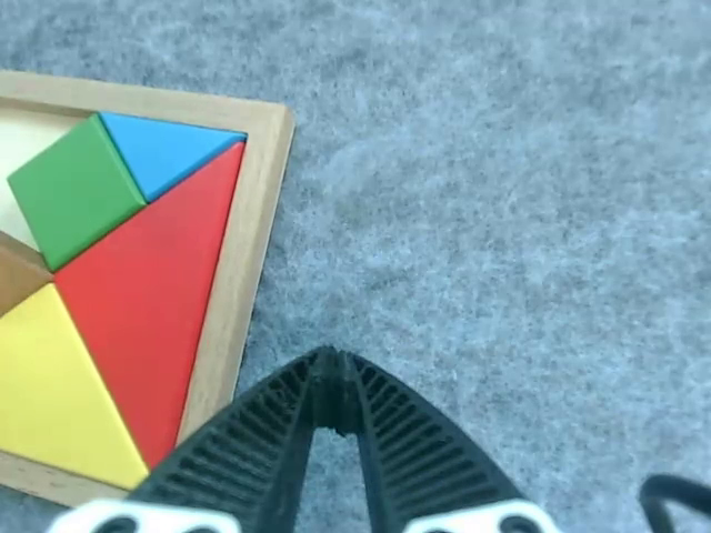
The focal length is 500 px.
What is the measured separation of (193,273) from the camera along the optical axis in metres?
0.136

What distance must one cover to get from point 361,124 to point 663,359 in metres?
0.101

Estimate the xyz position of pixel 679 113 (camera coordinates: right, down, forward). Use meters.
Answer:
(0.082, -0.040, 0.132)

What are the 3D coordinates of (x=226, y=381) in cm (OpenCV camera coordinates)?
(-3.8, 3.1, 13.4)

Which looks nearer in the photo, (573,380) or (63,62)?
(573,380)

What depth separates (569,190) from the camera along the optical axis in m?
0.134

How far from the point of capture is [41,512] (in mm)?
143

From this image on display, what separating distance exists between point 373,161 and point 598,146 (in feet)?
0.198

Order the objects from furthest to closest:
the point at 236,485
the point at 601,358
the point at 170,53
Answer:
the point at 170,53
the point at 601,358
the point at 236,485

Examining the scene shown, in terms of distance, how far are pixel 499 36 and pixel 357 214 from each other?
6.5 centimetres

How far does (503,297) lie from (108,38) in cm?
14.9

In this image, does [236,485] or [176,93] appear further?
[176,93]

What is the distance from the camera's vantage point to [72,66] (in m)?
0.164

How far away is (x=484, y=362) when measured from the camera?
0.430ft

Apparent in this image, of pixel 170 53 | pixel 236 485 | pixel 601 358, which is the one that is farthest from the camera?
pixel 170 53

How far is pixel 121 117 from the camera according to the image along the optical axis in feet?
0.482

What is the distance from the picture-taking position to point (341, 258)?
14.0 centimetres

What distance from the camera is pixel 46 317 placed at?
0.141m

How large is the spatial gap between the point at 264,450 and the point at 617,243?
0.328 ft

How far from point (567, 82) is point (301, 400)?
109 millimetres

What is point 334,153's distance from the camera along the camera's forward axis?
0.476 ft

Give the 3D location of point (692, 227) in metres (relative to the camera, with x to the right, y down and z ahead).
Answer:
(0.082, -0.010, 0.128)

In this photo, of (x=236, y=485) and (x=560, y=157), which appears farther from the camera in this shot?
(x=560, y=157)
